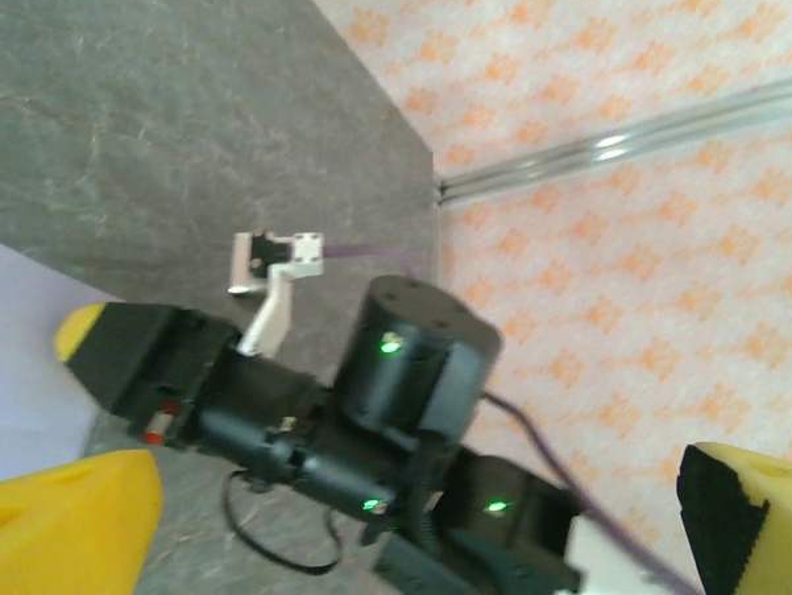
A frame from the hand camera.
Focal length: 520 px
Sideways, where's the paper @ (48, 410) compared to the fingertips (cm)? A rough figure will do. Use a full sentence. To be in line with the paper @ (48, 410), the fingertips should slide 20 centimetres left.
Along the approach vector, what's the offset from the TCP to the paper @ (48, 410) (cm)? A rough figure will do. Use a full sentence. Ignoring sideways offset, the paper @ (48, 410) is ahead of the fingertips along the gripper's axis by 15 centimetres.
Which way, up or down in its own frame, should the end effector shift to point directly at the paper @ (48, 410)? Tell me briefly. Move the gripper down.
